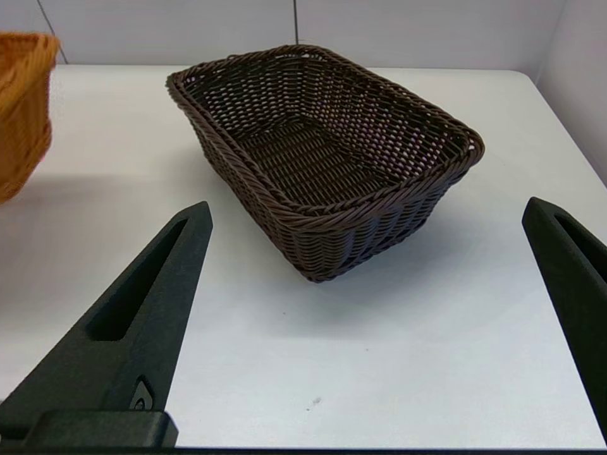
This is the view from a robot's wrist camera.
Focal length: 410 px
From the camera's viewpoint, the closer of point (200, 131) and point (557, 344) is point (557, 344).
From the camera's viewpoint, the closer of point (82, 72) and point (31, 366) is point (31, 366).
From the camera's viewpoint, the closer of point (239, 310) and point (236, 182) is point (239, 310).
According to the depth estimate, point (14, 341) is 313 millimetres from the camera.
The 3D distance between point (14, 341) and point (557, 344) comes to 399 millimetres.
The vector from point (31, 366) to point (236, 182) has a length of 204 millimetres.
